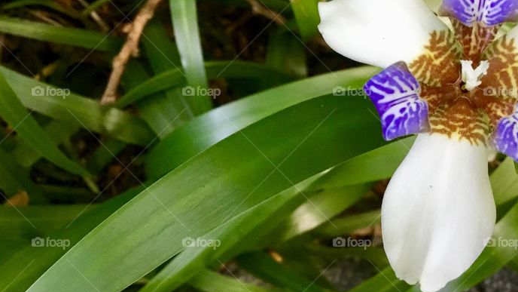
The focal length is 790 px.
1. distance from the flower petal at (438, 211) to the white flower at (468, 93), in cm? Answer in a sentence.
The straight-line distance between the flower petal at (438, 211) and the white flower at (468, 93) is 3.7 centimeters.
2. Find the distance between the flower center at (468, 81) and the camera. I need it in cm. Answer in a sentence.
The camera sees the flower center at (468, 81) at a depth of 21.5 centimeters.
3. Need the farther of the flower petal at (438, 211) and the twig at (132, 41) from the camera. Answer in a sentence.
Between the flower petal at (438, 211) and the twig at (132, 41), the one lying at greater depth is the twig.
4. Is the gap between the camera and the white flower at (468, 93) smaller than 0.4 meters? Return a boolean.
True
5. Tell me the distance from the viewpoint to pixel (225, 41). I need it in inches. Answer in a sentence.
In this image, the depth of pixel (225, 41) is roughly 14.4 inches.
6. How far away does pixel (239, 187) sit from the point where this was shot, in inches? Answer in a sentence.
The camera is separated from pixel (239, 187) by 8.4 inches.
